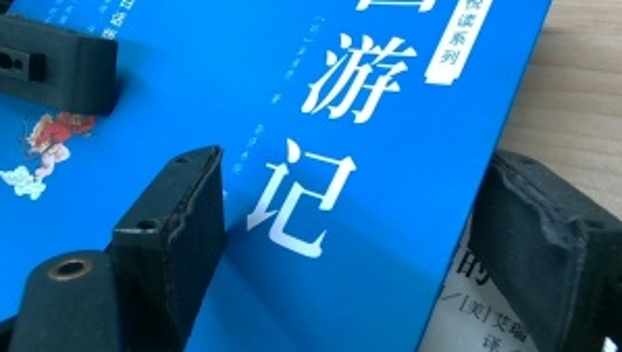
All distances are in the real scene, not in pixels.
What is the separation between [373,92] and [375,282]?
3.7 cm

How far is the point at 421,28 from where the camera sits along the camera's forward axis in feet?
0.300

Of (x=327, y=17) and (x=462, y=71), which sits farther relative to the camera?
(x=327, y=17)

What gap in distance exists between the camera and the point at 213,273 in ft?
0.278

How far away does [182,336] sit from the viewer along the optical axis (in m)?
0.069

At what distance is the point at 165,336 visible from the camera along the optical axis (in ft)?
0.222

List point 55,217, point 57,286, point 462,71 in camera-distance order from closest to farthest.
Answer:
1. point 57,286
2. point 462,71
3. point 55,217

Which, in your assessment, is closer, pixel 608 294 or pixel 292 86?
pixel 608 294

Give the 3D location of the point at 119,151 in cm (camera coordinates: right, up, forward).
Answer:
(-5.6, 0.7, 13.2)

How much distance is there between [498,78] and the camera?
0.262ft

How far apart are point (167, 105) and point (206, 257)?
2.19 inches

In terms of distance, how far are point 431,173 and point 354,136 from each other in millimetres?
18

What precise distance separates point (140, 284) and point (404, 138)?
0.165 ft

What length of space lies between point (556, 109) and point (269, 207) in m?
0.094

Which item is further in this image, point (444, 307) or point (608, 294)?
point (444, 307)

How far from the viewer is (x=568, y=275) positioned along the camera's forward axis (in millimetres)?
67

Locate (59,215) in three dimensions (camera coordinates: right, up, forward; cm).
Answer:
(-7.0, -1.1, 12.6)

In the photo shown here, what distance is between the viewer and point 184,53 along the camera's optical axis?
0.129m

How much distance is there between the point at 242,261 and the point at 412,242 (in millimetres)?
33

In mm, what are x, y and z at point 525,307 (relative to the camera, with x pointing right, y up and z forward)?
(36, -22, 77)

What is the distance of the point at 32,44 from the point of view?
5.07 inches

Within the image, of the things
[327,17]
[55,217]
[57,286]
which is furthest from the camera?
[55,217]

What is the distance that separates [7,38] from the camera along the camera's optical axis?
0.427 ft
